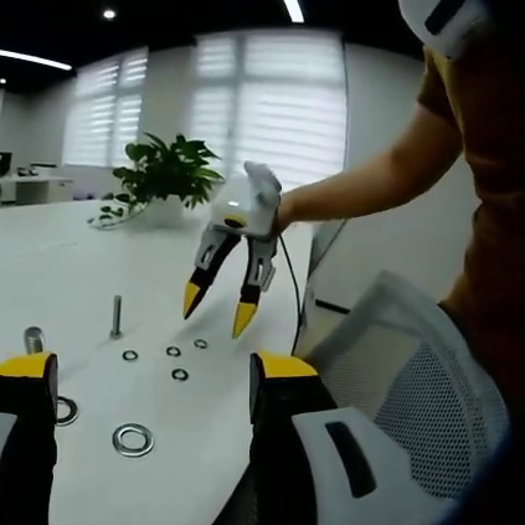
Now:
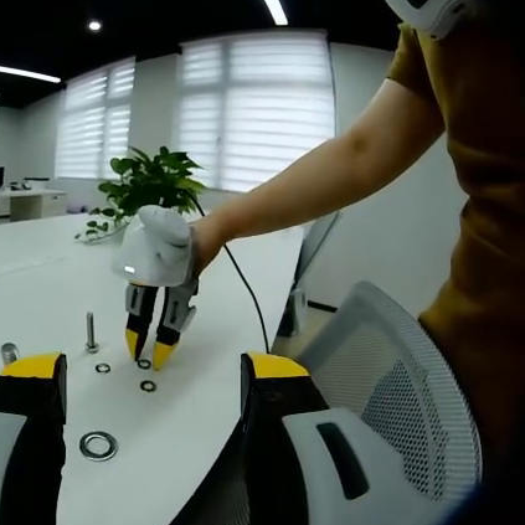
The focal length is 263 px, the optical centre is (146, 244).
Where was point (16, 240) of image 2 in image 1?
[27, 223]
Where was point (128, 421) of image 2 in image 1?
[161, 412]
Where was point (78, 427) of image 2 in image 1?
[107, 420]
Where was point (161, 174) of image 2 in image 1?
[177, 162]
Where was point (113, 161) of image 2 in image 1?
[129, 147]
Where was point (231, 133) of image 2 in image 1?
[243, 127]
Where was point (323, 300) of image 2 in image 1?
[331, 300]
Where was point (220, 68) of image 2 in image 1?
[234, 62]
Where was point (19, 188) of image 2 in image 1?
[25, 173]
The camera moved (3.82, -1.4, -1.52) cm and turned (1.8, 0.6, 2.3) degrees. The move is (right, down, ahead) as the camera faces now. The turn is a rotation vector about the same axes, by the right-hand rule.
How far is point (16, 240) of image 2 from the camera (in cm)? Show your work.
Same point in image 1: (27, 223)
Lens distortion: too large to triangulate
Depth by eye ≈ 87.0 cm
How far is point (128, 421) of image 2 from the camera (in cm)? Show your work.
Same point in image 1: (161, 412)
Lens distortion: too large to triangulate
Depth by eye ≈ 22.7 cm
